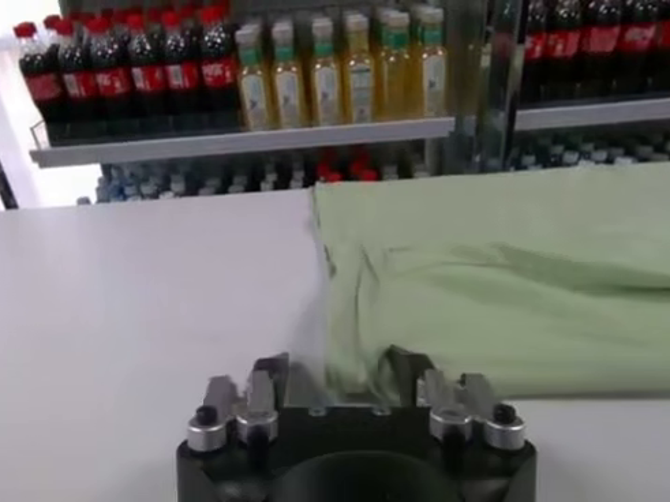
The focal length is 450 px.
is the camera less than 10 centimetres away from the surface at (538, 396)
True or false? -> false
